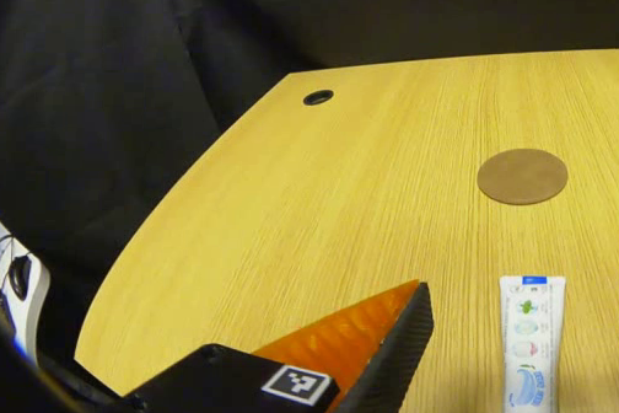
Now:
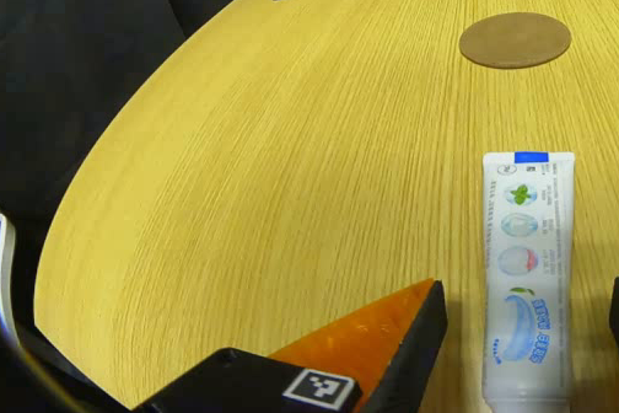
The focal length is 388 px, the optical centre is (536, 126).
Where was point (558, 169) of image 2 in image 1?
[553, 289]
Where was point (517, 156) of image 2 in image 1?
[524, 279]
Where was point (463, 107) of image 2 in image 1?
[483, 237]
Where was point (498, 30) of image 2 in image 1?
[508, 166]
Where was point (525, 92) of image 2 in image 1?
[530, 226]
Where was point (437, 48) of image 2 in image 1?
[459, 180]
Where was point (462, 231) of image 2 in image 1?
[486, 330]
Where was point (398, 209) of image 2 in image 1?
[438, 315]
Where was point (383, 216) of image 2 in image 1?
hidden
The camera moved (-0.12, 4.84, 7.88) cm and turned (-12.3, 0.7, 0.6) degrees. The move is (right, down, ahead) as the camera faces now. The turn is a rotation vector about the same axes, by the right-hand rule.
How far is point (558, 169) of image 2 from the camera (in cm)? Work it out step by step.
In image 1: (553, 289)
Lens distortion: too large to triangulate
Depth by eye ≈ 17.7 cm
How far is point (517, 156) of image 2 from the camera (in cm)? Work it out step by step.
In image 1: (524, 279)
Lens distortion: too large to triangulate
Depth by eye ≈ 18.4 cm
